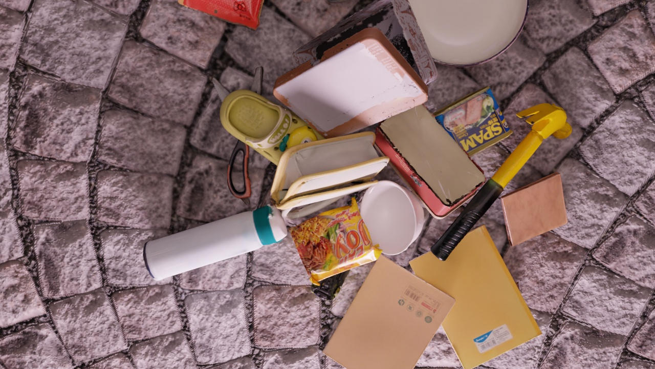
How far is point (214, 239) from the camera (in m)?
0.730
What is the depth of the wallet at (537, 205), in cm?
77.0
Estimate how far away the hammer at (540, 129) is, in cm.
75.0
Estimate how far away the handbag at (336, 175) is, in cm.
72.2
